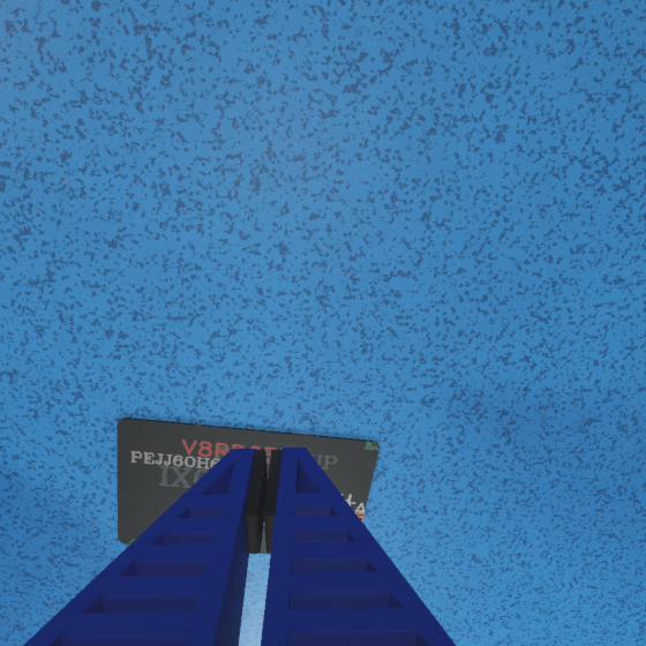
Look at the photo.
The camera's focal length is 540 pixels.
[request] please estimate depth for the card seen at x=193, y=448
I need it in mm. Reply in plain English.
[reply] Seen from the camera, the card seen at x=193, y=448 lies at a depth of 179 mm.
[request] please estimate depth for the spot at x=487, y=188
I need it in mm. Reply in plain English.
[reply] Seen from the camera, the spot at x=487, y=188 lies at a depth of 149 mm.
[request] please estimate depth for the spot at x=558, y=625
I need it in mm. Reply in plain English.
[reply] Seen from the camera, the spot at x=558, y=625 lies at a depth of 226 mm.
[request] please estimate depth for the spot at x=622, y=103
I need it in mm. Reply in plain English.
[reply] Seen from the camera, the spot at x=622, y=103 lies at a depth of 142 mm.
[request] please estimate depth for the spot at x=225, y=210
I need it in mm. Reply in plain English.
[reply] Seen from the camera, the spot at x=225, y=210 lies at a depth of 148 mm.
[request] please estimate depth for the spot at x=31, y=187
I need it in mm. Reply in plain English.
[reply] Seen from the camera, the spot at x=31, y=187 lies at a depth of 143 mm.
[request] Estimate the distance that separates the card seen at x=193, y=448 and the spot at x=31, y=187. I need it in mm. Reply in plain English.
[reply] A string stretched from the card seen at x=193, y=448 to the spot at x=31, y=187 would measure 91 mm.
